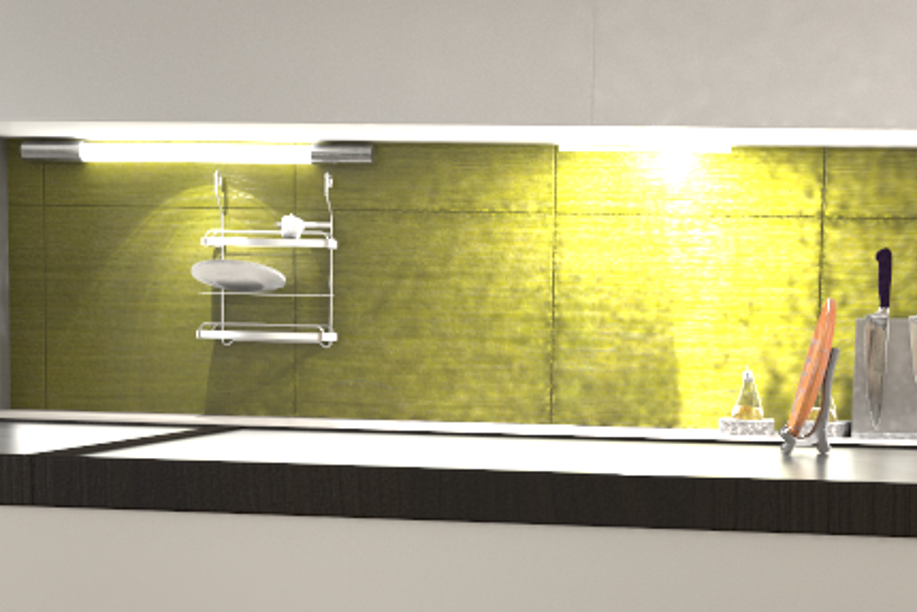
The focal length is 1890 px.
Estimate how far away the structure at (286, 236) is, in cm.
371.4
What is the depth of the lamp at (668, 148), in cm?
365.2
